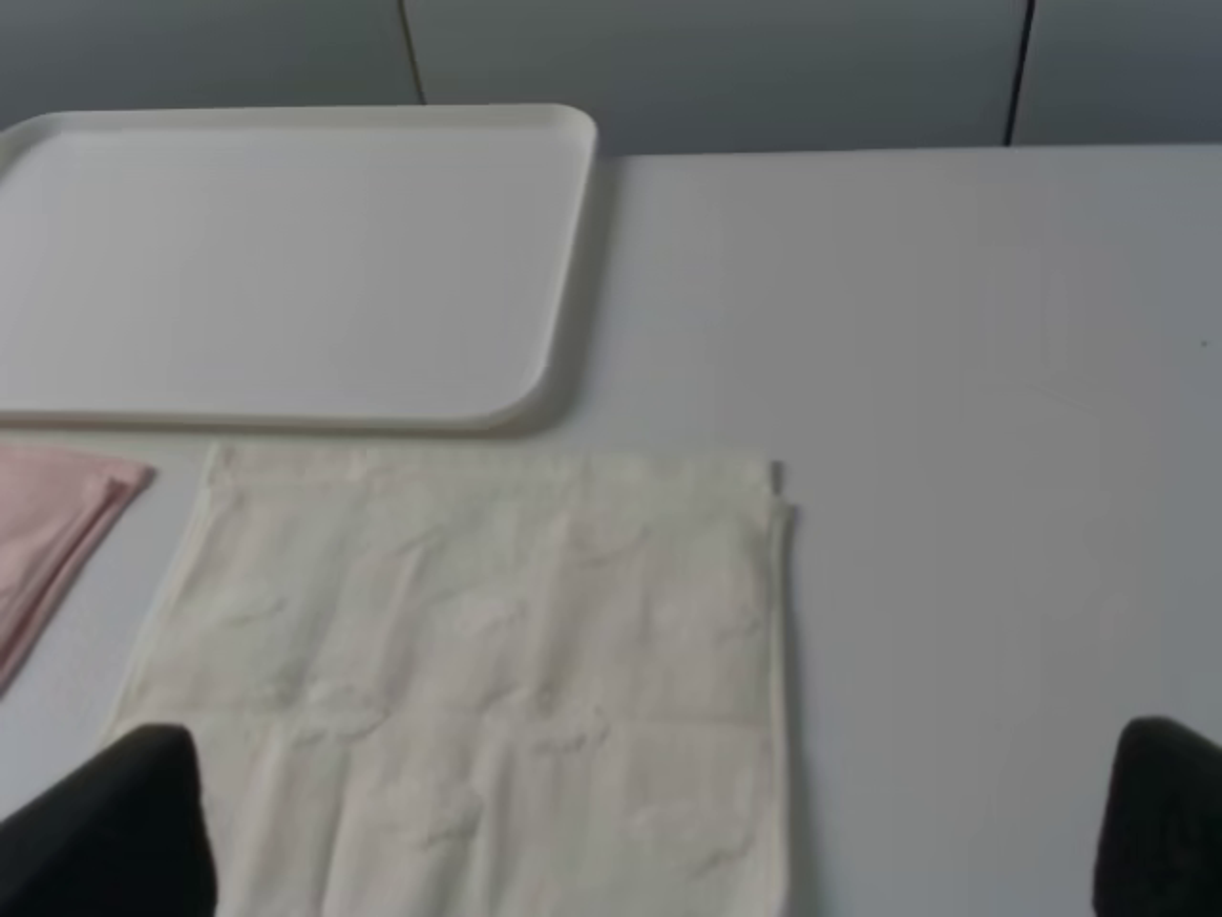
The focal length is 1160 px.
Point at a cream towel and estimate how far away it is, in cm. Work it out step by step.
Pixel: (497, 671)
Endpoints: (126, 680), (781, 680)
Apparent size = 781 − 126 = 655 px
Physical size ≈ 24.6 cm
Distance from the camera = focal length × physical size ÷ apparent size = 1160 × 24.6 ÷ 655 = 43.6 cm
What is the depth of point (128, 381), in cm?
56.2
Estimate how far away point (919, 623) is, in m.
0.440
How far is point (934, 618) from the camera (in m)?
0.441
